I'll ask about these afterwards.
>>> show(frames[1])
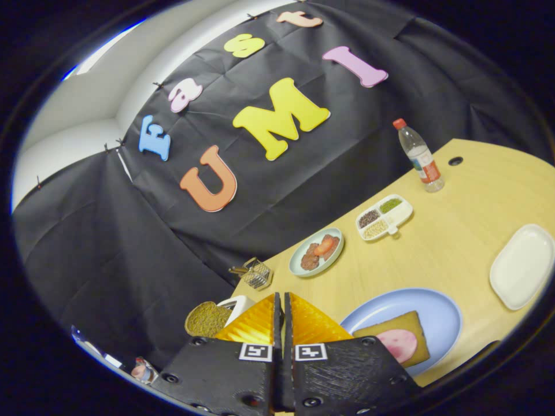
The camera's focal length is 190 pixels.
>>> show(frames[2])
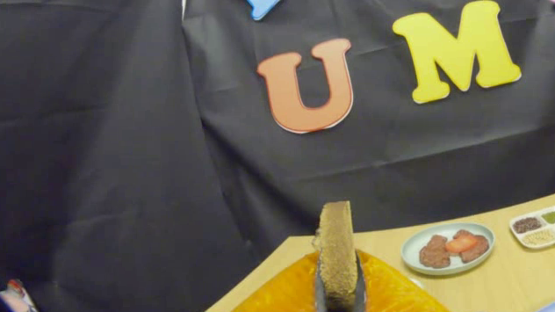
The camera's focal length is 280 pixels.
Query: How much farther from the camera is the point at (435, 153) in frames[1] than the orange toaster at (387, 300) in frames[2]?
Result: 38.7 cm
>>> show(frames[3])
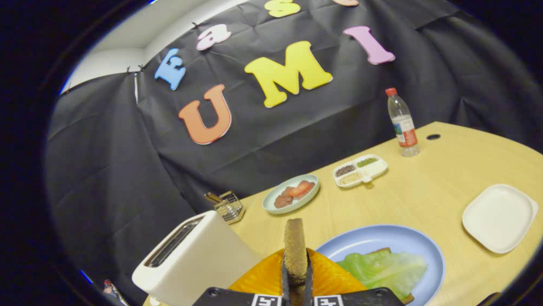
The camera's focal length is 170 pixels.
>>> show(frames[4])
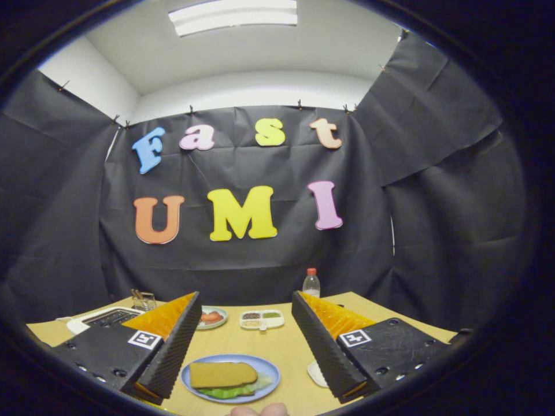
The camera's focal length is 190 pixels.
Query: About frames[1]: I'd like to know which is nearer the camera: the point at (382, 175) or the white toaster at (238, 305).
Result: The white toaster at (238, 305)
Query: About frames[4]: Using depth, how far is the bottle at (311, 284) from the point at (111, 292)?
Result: About 114.0 cm
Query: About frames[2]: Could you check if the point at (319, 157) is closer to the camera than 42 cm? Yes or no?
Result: No
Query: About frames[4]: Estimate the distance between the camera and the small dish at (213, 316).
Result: About 55.8 cm
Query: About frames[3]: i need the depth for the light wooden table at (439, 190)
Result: About 21.0 cm
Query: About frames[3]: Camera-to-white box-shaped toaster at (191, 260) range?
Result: About 15.7 cm
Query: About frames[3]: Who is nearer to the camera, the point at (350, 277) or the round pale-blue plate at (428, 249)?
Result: The point at (350, 277)
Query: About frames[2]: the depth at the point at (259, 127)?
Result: About 95.7 cm
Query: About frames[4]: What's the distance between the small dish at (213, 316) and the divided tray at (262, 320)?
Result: About 19.1 cm
